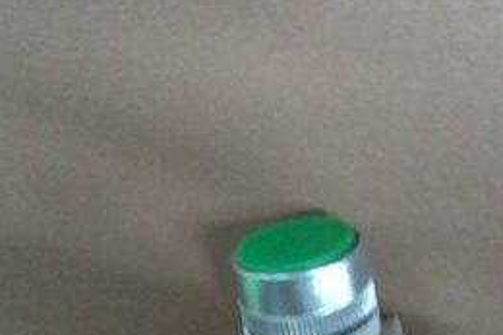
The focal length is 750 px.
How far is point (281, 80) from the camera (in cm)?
15.0
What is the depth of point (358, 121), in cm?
15.2
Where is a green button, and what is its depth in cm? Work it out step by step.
Location: (300, 244)
Endpoints: (237, 253), (356, 236)
Span in pixels = √((356 − 237)² + (253 − 236)²) = 120 px
Real span ≈ 2.3 cm
Depth = focal length × real span ÷ span in pixels = 750 × 2.3 ÷ 120 = 14.4 cm
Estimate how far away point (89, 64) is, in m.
0.150
